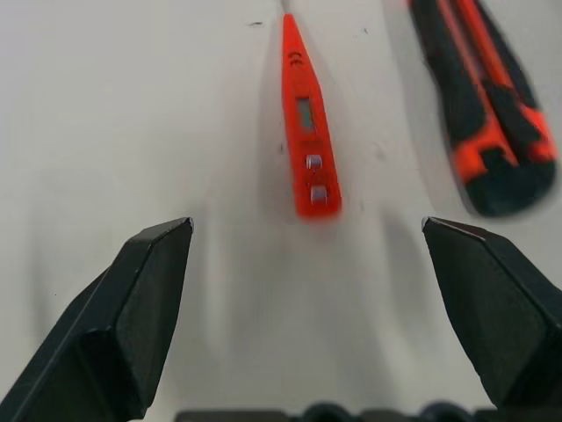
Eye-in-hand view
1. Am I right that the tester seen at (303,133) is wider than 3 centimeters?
no
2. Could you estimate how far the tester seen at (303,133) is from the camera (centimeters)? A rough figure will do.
around 13 centimeters
